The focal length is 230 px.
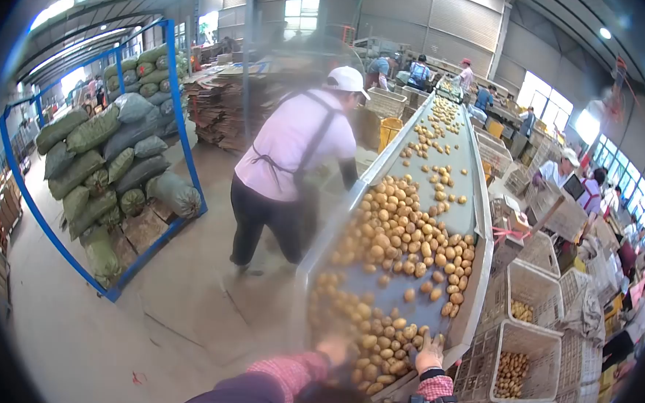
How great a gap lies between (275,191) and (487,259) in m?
0.890

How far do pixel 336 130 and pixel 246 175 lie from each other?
0.456 meters

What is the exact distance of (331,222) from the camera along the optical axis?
0.798 m

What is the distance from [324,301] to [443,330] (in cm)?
43.1

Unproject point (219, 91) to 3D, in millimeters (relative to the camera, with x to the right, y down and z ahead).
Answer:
(-1096, -1170, 2023)

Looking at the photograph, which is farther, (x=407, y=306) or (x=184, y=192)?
(x=184, y=192)

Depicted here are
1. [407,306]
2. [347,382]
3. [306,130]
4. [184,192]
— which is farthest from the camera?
[184,192]

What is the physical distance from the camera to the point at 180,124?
1.356 m

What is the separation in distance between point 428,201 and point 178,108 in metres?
1.689

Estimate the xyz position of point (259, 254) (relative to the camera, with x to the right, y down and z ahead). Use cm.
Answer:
(-49.9, 42.4, 172.2)

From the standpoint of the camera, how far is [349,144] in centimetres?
105.4

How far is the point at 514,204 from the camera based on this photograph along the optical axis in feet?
2.392

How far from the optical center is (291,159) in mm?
960

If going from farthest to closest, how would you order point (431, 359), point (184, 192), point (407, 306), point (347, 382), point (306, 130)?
point (184, 192)
point (306, 130)
point (407, 306)
point (347, 382)
point (431, 359)

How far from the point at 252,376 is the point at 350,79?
1.160 metres

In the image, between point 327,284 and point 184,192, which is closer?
point 327,284

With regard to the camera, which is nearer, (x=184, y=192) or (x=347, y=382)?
(x=347, y=382)

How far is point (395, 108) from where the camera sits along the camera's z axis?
2825 mm

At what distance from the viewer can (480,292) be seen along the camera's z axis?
569 millimetres

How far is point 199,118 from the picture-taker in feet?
7.788

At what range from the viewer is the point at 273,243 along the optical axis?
5.979 ft

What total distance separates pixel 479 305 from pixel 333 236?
565mm

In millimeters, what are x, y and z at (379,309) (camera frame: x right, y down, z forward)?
(177, 340, 641)
